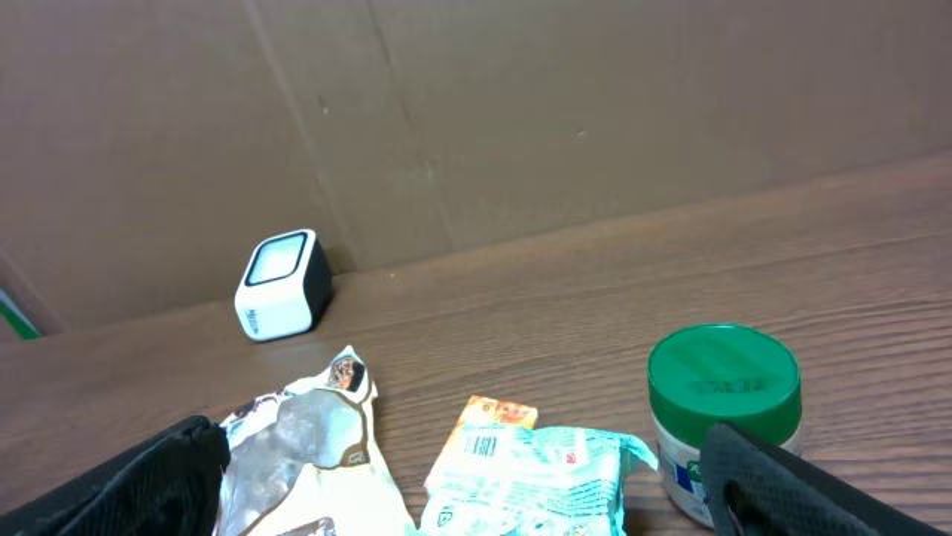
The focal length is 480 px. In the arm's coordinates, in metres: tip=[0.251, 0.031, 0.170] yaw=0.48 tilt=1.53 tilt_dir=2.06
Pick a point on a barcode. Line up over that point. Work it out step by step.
Barcode: pixel (481, 445)
Spot straight below the gripper: below the image
Gap right in the image ≈ -0.035 m
Gap up in the image ≈ 0.133 m
Image right, in the arm's axes = (cos(yaw), sin(yaw)) = (cos(0.48), sin(0.48)) = (0.887, 0.462)
Image up, in the arm's axes = (-sin(yaw), cos(yaw)) = (-0.462, 0.887)
Move = gap right × image right + gap up × image up = -0.035 × (0.887, 0.462) + 0.133 × (-0.462, 0.887) = (-0.092, 0.102) m
Target = tip + move = (0.251, 0.031) + (-0.092, 0.102) = (0.159, 0.133) m
Length of the move = √((-0.092)² + 0.102²) = 0.137 m
Lined up before the move (within 0.02 m)? 0.137 ≥ 0.02, so no
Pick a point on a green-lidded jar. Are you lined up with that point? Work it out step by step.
Green-lidded jar: pixel (722, 369)
Spot straight below the gripper: below the image
Gap right in the image ≈ 0.095 m
Gap up in the image ≈ 0.113 m
Image right, in the arm's axes = (cos(yaw), sin(yaw)) = (cos(0.48), sin(0.48)) = (0.887, 0.462)
Image up, in the arm's axes = (-sin(yaw), cos(yaw)) = (-0.462, 0.887)
Move = gap right × image right + gap up × image up = 0.095 × (0.887, 0.462) + 0.113 × (-0.462, 0.887) = (0.032, 0.144) m
Target = tip + move = (0.251, 0.031) + (0.032, 0.144) = (0.283, 0.175) m
Length of the move = √(0.032² + 0.144²) = 0.148 m
Lined up (within 0.02 m)? 0.148 ≥ 0.02, so no
